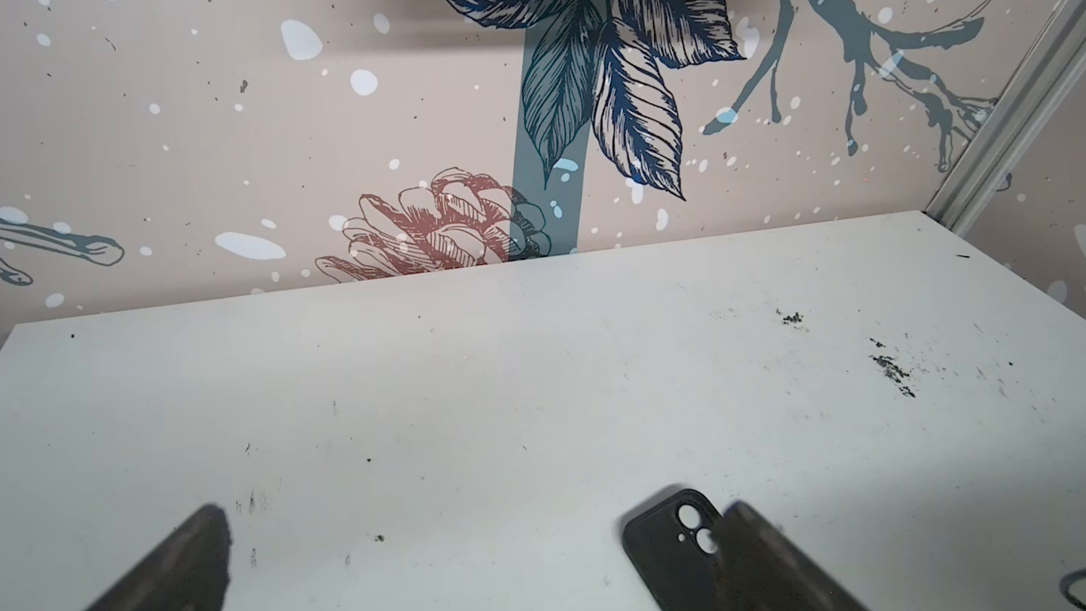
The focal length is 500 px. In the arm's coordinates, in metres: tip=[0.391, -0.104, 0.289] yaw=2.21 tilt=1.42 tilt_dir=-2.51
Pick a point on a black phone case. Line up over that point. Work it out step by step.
Black phone case: pixel (675, 565)
Going straight down, the gripper lands: below the image
Gap right in the image ≈ 0.154 m
Gap up in the image ≈ 0.113 m
Image right, in the arm's axes = (cos(yaw), sin(yaw)) = (cos(2.21), sin(2.21)) = (-0.597, 0.803)
Image up, in the arm's axes = (-sin(yaw), cos(yaw)) = (-0.803, -0.597)
Move = gap right · image right + gap up · image up = 0.154 · (-0.597, 0.803) + 0.113 · (-0.803, -0.597) = (-0.183, 0.056) m
Target = tip + move = (0.391, -0.104) + (-0.183, 0.056) = (0.208, -0.048) m
Length of the move = √((-0.183)² + 0.056²) = 0.191 m
Lined up before the move (within 0.02 m)? 0.191 ≥ 0.02, so no
